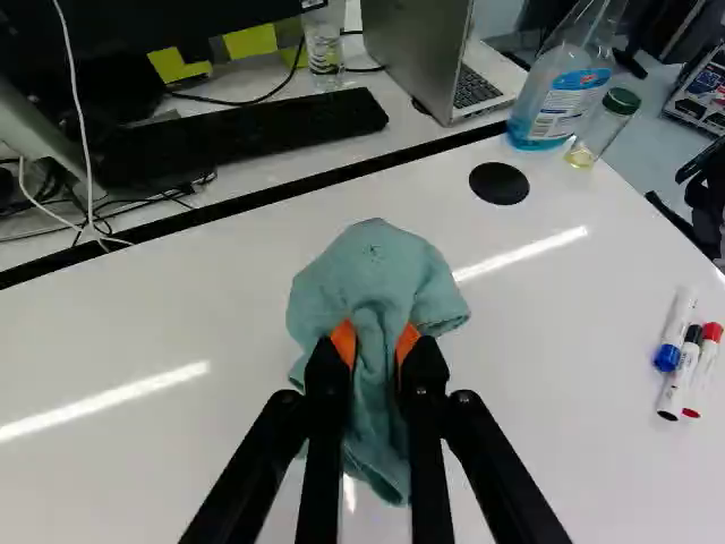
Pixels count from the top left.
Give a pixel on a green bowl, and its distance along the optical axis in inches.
No green bowl in view, so I can't say.
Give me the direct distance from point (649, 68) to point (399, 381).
Straight line: 130.3 inches.
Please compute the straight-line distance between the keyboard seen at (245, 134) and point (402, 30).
Just about 12.2 inches.
